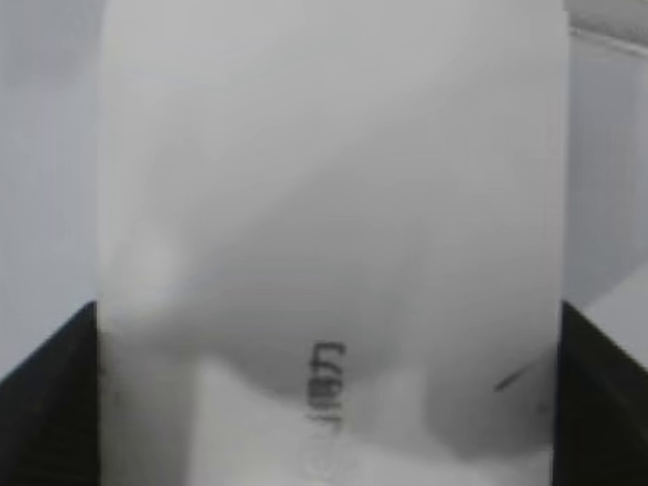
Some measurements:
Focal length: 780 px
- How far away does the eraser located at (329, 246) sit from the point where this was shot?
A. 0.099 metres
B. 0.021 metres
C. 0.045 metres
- A.
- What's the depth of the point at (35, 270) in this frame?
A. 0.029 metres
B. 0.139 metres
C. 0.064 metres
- B.
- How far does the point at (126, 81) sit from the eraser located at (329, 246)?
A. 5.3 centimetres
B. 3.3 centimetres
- B.
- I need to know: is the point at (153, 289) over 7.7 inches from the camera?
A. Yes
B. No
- B.
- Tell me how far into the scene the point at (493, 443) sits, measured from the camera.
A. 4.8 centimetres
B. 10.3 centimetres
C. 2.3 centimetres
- B.
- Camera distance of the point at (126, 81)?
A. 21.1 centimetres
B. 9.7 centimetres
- B.
